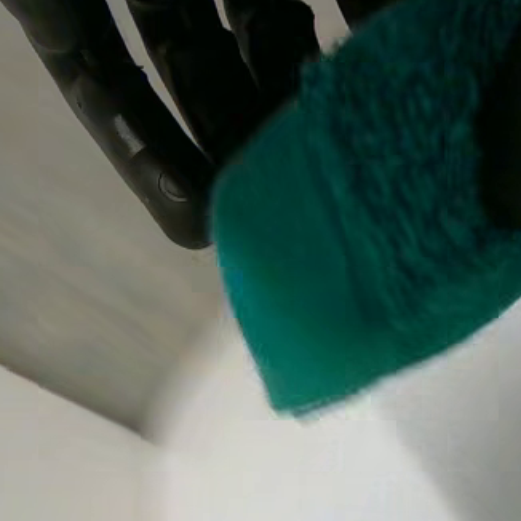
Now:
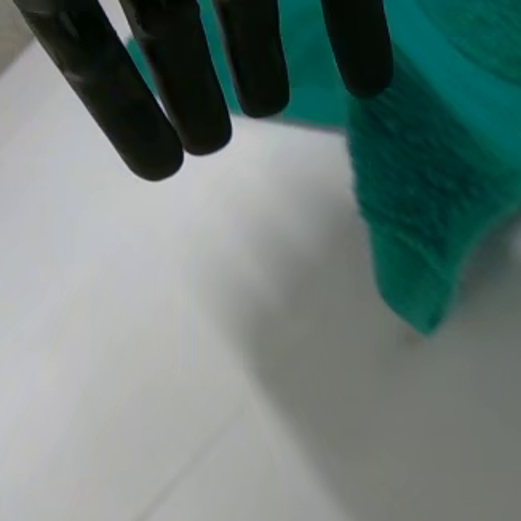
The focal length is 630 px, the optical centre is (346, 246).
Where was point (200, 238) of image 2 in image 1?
out of view
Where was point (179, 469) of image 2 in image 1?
out of view
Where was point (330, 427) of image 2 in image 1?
out of view
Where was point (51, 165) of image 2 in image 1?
[335, 436]
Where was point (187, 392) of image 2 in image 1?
out of view
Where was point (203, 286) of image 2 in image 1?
out of view
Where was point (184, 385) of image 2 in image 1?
out of view
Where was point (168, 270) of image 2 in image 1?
out of view
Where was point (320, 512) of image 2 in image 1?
out of view
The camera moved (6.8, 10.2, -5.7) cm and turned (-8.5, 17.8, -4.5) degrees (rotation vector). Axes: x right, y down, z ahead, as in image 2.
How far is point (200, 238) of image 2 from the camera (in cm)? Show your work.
Same point in image 1: out of view, so can't triangulate
Depth ≈ 28.4 cm
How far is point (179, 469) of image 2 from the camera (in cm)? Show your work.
Same point in image 1: out of view, so can't triangulate
Depth ≈ 22.3 cm
